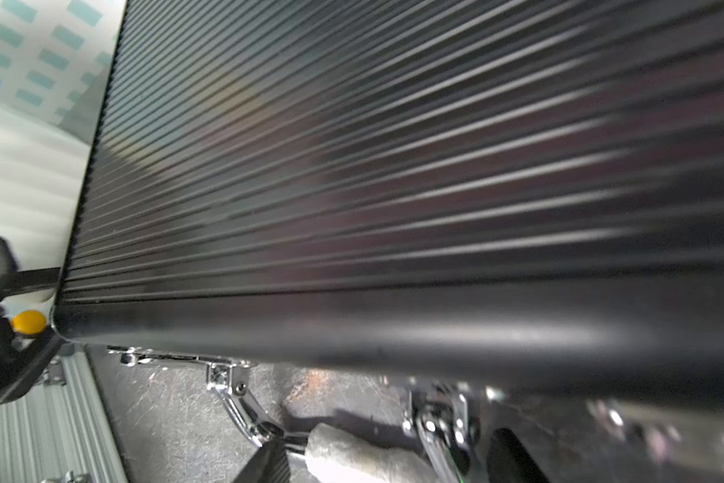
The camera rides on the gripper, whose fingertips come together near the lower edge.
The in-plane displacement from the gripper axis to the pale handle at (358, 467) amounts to 0.9 cm left and 2.9 cm down.
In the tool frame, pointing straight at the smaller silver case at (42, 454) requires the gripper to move down.
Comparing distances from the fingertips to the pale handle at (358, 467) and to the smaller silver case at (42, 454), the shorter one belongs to the pale handle.
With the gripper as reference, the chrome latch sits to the right.
